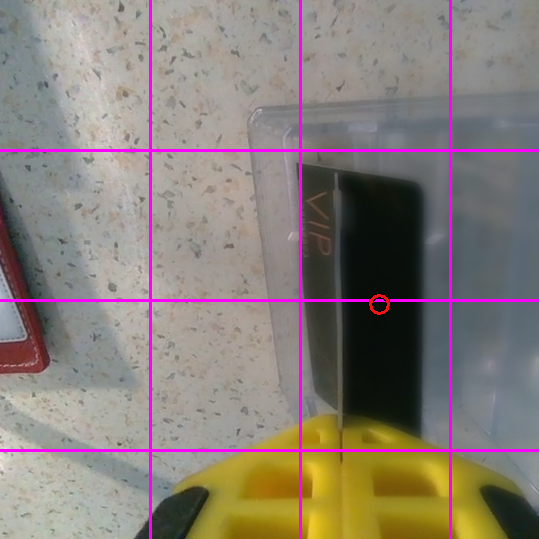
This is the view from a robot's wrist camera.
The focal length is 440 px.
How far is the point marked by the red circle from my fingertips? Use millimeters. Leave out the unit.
29
